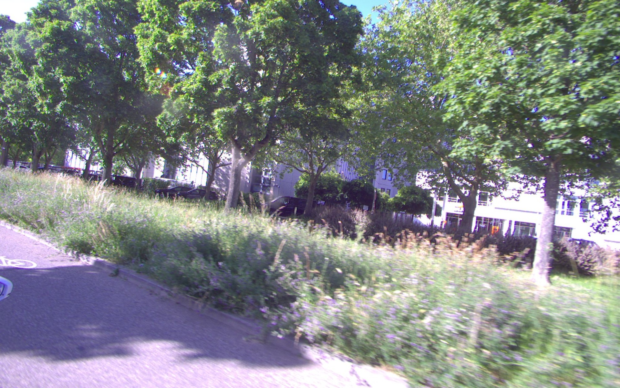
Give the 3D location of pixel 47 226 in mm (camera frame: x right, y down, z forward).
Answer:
(-5002, 438, 6046)

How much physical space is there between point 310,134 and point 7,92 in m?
23.6

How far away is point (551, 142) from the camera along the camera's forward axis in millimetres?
6929

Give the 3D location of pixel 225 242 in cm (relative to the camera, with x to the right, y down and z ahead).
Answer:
(-136, 60, 505)

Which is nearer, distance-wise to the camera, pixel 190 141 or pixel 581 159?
pixel 581 159

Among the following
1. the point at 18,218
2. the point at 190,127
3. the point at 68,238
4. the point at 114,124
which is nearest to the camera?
the point at 68,238

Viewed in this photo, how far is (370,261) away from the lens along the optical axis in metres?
4.98

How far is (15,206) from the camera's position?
6.69m

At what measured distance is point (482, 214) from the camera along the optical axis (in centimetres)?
4097

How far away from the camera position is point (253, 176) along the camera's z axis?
44.4 m

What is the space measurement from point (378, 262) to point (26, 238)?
7394 millimetres

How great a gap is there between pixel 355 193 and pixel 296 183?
9.61m

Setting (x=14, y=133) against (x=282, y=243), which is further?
(x=14, y=133)

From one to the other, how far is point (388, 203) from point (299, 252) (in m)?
32.3

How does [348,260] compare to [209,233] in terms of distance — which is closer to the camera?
[209,233]

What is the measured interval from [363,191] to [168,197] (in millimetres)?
19967

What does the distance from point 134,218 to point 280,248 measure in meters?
4.15

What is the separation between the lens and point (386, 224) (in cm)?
1684

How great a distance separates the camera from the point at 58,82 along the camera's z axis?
15.4m

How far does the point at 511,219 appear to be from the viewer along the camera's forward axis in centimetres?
3993

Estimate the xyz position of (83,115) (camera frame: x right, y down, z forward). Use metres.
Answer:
(-11.68, -4.30, 16.35)

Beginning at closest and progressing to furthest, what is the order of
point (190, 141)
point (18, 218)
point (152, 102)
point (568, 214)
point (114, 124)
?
point (18, 218) < point (190, 141) < point (114, 124) < point (152, 102) < point (568, 214)

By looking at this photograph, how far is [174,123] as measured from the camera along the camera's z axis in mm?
14506
